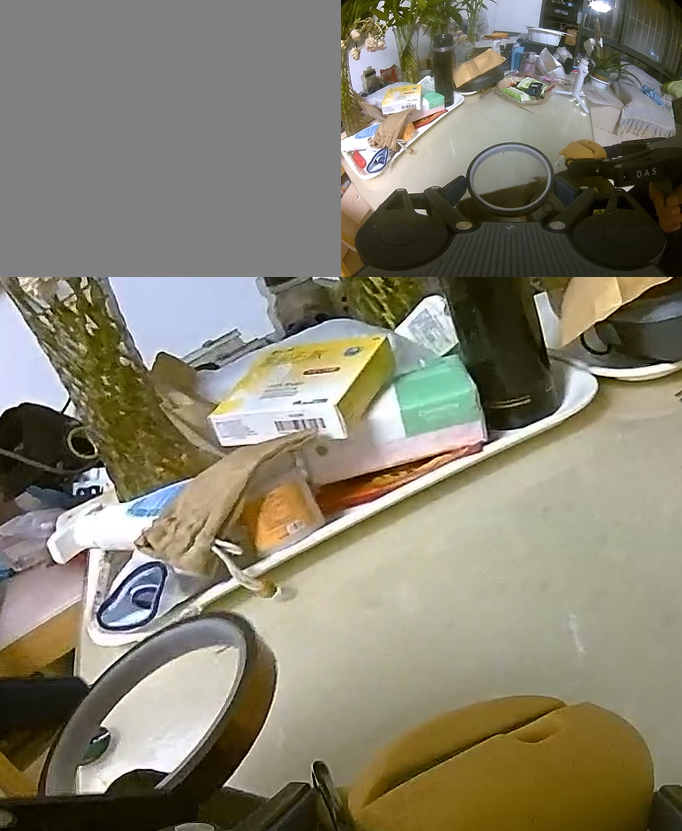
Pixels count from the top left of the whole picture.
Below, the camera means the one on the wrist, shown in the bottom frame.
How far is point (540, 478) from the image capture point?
0.492 metres

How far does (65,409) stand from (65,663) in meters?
0.446

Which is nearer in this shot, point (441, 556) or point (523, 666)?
point (523, 666)

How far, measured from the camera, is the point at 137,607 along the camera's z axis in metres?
0.479

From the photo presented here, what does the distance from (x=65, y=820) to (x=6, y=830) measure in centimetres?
1.6

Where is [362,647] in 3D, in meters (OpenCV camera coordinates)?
(0.012, 0.053, 0.417)

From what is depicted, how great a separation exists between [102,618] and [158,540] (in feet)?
0.211

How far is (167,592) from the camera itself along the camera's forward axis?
0.471 metres

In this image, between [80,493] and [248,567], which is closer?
[248,567]

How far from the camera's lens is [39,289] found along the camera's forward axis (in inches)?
15.94

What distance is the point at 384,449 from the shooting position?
53.7 centimetres

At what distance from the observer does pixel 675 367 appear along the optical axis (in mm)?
525

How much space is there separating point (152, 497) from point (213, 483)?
0.132 m

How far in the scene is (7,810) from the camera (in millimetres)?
143

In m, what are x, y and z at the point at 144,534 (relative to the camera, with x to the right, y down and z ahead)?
(-0.134, -0.015, 0.492)

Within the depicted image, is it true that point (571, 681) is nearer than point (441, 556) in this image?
Yes

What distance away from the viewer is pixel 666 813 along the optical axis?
0.355 feet

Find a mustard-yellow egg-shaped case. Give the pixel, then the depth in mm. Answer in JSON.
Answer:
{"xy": [506, 814], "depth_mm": 110}
